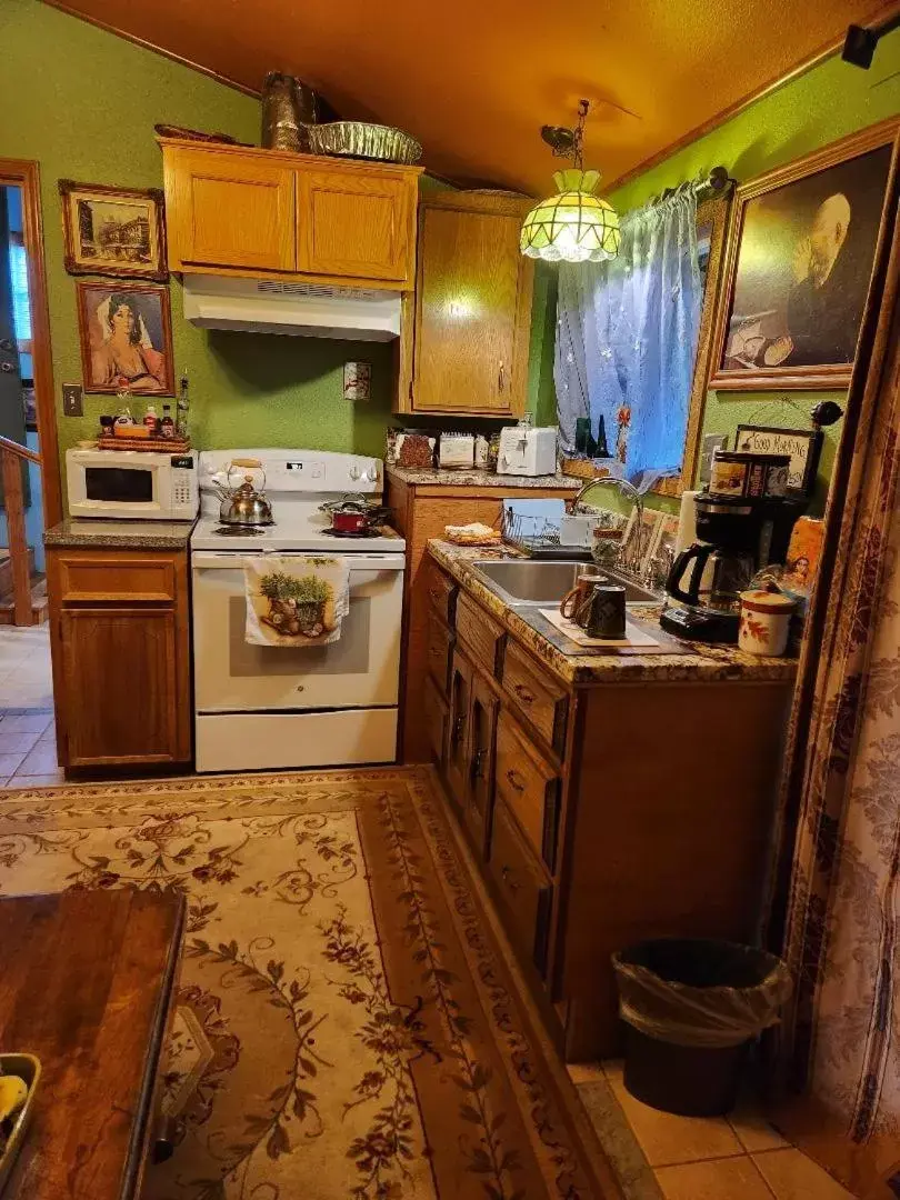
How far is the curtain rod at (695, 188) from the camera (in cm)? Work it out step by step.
Endpoints: (649, 199), (736, 181)
Physical size ~ 23.9 cm
Apparent size = sqrt((736 - 649)**2 + (199 - 181)**2) = 89 px
Focal length ~ 790 px
Depth = focal length * physical size / apparent size = 790 * 23.9 / 89 = 212.1 cm
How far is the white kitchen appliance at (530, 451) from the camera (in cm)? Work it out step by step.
Endpoints: (497, 452), (557, 452)
Physical size ~ 23.0 cm
Apparent size = 557 - 497 = 60 px
Depth = focal length * physical size / apparent size = 790 * 23.0 / 60 = 302.8 cm
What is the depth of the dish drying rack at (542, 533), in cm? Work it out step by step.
Endpoints: (501, 528), (593, 532)
Physical size ~ 31.6 cm
Apparent size = sqrt((593 - 501)**2 + (532 - 528)**2) = 92 px
Depth = focal length * physical size / apparent size = 790 * 31.6 / 92 = 271.3 cm
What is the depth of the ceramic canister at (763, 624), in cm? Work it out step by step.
Endpoints: (765, 591), (765, 658)
Physical size ~ 13.8 cm
Apparent size = 658 - 591 = 67 px
Depth = focal length * physical size / apparent size = 790 * 13.8 / 67 = 162.7 cm
